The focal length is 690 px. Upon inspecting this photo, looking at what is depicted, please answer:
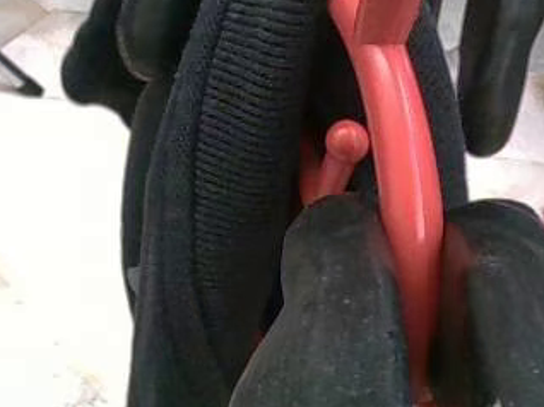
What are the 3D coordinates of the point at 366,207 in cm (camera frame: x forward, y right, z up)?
(8.7, 1.2, -0.1)

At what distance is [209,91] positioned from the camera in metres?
0.13

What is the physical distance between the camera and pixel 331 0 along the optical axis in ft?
0.38

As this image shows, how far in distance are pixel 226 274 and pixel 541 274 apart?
81mm

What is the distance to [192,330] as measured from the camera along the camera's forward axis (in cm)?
14.5

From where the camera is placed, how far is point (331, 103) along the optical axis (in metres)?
0.13

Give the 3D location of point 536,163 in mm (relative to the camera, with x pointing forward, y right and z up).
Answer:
(1085, 436, 66)

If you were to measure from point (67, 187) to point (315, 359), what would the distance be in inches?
40.14

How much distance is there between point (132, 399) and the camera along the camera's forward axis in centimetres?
17.2

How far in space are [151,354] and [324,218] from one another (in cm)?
8.2

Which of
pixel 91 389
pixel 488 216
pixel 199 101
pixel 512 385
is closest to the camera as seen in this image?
pixel 512 385

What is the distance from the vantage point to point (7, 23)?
120.6 centimetres

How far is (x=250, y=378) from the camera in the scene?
0.06 m

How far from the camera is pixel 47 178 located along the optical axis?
1.04 metres

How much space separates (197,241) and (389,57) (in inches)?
2.45

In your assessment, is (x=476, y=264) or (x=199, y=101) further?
(x=199, y=101)

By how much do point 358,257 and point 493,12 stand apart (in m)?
0.09

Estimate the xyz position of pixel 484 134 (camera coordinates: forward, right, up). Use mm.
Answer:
(153, 49, 16)

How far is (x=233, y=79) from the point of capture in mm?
123

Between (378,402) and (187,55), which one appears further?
(187,55)

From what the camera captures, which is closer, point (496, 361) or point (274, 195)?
point (496, 361)

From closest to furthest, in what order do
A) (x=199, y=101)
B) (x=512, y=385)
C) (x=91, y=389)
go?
(x=512, y=385) → (x=199, y=101) → (x=91, y=389)
